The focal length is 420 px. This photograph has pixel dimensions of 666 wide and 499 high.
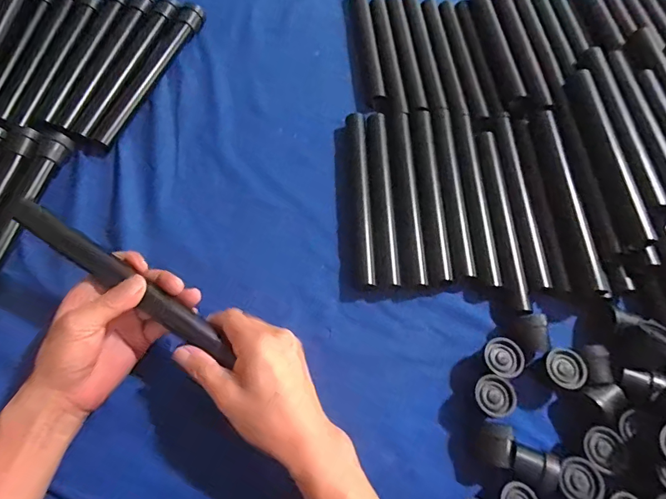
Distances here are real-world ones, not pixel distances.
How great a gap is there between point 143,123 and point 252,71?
161 millimetres

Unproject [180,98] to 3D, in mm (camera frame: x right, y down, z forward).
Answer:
(-197, -196, 524)

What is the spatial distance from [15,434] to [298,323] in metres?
0.248

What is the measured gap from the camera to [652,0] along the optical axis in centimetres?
60.3

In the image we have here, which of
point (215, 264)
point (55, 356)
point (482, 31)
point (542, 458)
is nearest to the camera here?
point (55, 356)

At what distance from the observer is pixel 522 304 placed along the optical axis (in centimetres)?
44.0

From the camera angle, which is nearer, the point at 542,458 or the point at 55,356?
the point at 55,356

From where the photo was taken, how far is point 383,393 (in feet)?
1.331

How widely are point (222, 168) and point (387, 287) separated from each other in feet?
0.779

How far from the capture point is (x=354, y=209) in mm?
473

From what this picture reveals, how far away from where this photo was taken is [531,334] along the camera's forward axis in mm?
431

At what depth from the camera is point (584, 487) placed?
367 mm

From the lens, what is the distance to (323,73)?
0.567m

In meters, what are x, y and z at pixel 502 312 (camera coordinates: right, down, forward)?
(0.169, 0.062, 0.444)

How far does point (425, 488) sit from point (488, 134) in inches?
15.29

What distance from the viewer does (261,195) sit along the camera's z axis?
48.7cm

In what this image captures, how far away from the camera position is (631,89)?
506 mm

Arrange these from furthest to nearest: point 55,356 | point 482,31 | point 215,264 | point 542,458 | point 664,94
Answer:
point 482,31 > point 664,94 > point 215,264 > point 542,458 > point 55,356

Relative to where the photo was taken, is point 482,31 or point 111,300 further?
point 482,31

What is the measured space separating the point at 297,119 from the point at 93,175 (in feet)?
0.832

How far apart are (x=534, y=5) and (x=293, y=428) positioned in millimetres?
621

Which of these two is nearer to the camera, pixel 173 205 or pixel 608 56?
pixel 173 205

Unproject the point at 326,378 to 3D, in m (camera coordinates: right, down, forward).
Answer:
(-0.008, 0.121, 0.405)
